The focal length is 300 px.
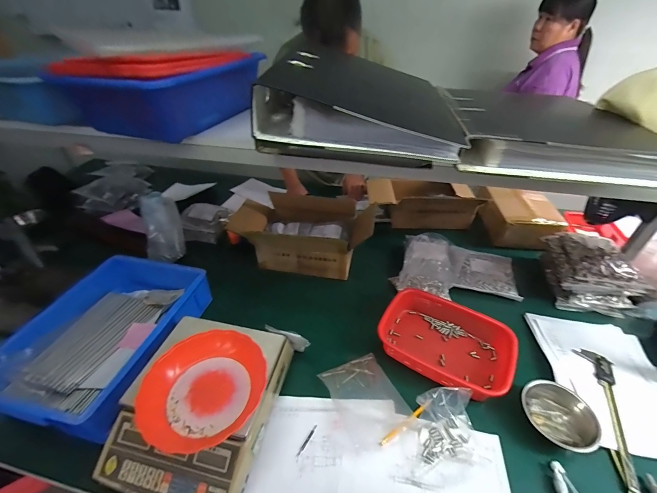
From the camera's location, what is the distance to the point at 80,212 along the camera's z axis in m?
0.97

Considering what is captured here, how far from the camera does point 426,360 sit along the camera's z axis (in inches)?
27.43

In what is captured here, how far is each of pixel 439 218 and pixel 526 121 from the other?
0.60 metres

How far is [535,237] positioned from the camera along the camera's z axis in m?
1.01

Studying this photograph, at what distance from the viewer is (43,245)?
860 millimetres

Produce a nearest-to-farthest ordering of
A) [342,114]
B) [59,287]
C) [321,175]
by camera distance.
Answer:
[342,114]
[59,287]
[321,175]

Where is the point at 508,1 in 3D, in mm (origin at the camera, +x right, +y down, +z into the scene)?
(846, -1150, 1408)

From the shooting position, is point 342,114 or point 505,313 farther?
point 505,313

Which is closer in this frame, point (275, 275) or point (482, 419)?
point (482, 419)

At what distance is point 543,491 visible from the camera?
525mm

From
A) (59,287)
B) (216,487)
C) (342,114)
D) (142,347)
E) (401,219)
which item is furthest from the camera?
(401,219)

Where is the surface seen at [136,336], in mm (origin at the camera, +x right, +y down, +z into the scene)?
(-448, 210, 696)

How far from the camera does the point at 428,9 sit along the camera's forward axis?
1.49 meters

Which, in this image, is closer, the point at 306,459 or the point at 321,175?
the point at 306,459

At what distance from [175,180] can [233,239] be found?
446mm

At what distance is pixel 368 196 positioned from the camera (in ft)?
3.73

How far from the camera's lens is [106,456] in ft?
1.61

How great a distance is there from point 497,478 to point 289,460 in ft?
1.21

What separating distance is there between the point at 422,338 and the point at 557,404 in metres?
0.28

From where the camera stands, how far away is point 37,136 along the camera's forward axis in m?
0.53

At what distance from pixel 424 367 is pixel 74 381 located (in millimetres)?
726

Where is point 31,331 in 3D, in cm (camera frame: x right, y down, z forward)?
(-61.4, 17.6, 61.3)

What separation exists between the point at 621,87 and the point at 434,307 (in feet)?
1.84
